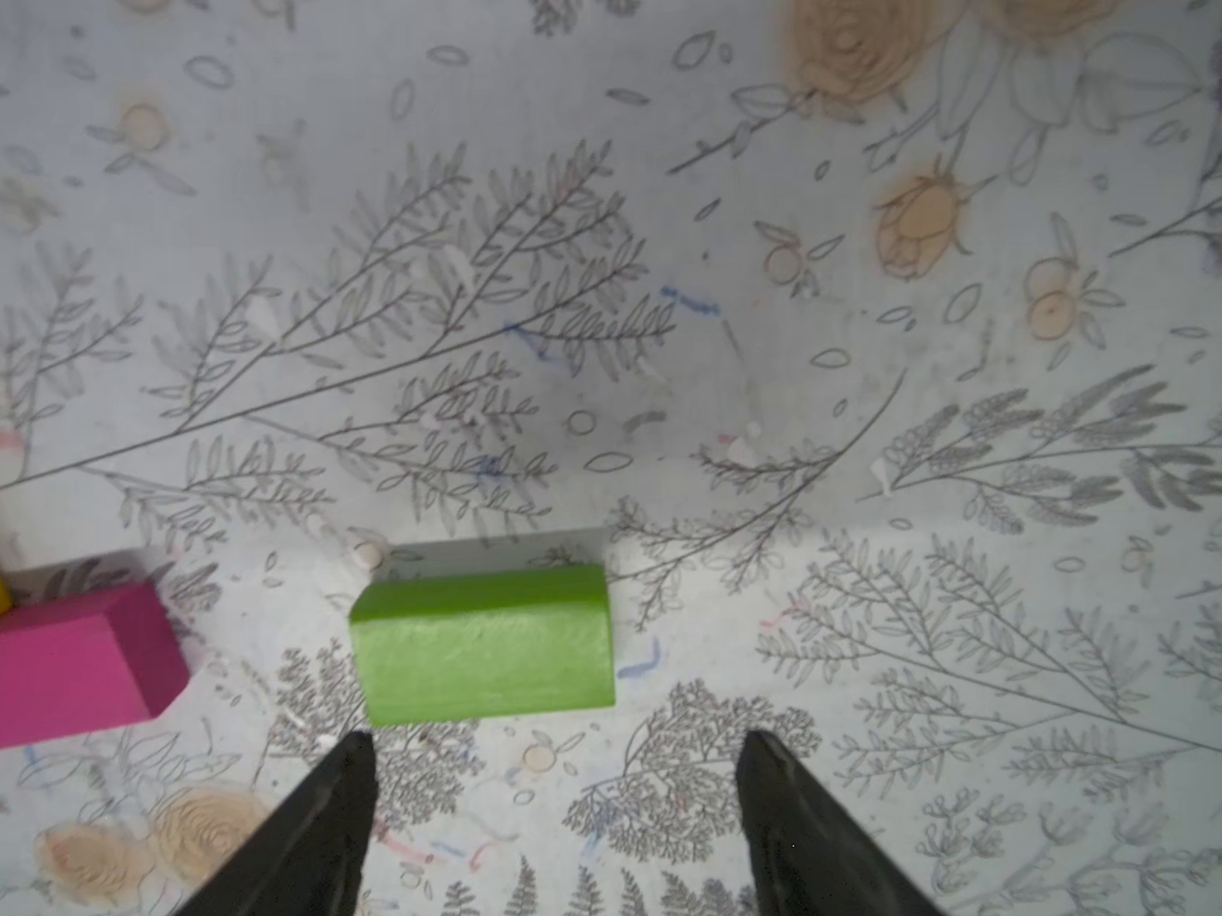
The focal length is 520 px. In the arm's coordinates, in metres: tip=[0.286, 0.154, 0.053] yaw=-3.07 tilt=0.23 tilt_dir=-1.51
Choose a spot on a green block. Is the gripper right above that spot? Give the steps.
Green block: pixel (499, 642)
Where the gripper would land: (560, 665)
Error right in the image ≈ -0.014 m
Error up in the image ≈ 0.006 m
Image right, in the arm's axes = (cos(yaw), sin(yaw)) = (cos(-3.07), sin(-3.07)) = (-0.997, -0.072)
Image up, in the arm's axes = (-sin(yaw), cos(yaw)) = (0.072, -0.997)
Move = error right × image right + error up × image up = -0.014 × (-0.997, -0.072) + 0.006 × (0.072, -0.997) = (0.014, -0.005) m
Goal = tip + move = (0.286, 0.154) + (0.014, -0.005) = (0.300, 0.149) m
Length of the move = √(0.014² + (-0.005)²) = 0.015 m
Lined up (within 0.02 m)? 0.015 < 0.02, so yes
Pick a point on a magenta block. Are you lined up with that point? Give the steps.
Magenta block: pixel (77, 665)
Where the gripper would land: (560, 665)
Error right in the image ≈ -0.113 m
Error up in the image ≈ 0.000 m
Image right, in the arm's axes = (cos(yaw), sin(yaw)) = (cos(-3.07), sin(-3.07)) = (-0.997, -0.072)
Image up, in the arm's axes = (-sin(yaw), cos(yaw)) = (0.072, -0.997)
Move = error right × image right + error up × image up = -0.113 × (-0.997, -0.072) + 0.000 × (0.072, -0.997) = (0.113, 0.008) m
Goal = tip + move = (0.286, 0.154) + (0.113, 0.008) = (0.399, 0.162) m
Length of the move = √(0.113² + 0.008²) = 0.113 m
Lined up (within 0.02 m)? 0.113 ≥ 0.02, so no
